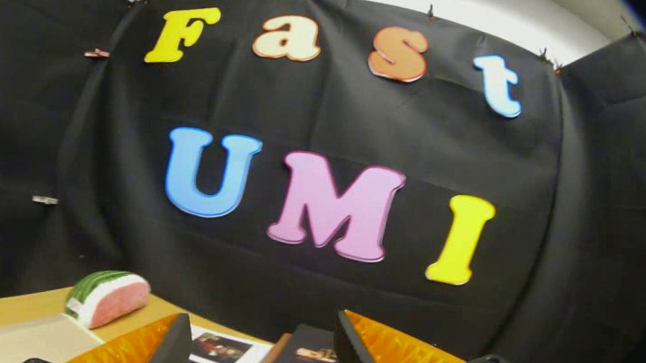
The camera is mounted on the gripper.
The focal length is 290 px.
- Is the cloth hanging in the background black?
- Yes, the cloth in the background is black.
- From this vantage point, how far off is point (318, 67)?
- 35.8 inches
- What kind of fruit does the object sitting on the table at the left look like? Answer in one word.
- Watermelon
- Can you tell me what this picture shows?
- Colorful letters spelling "Fast UMI" hang on a black cloth backdrop, with a table holding a watermelon-like wedge and some other items below, and two orange-and-black gripper fingers at the bottom edge.
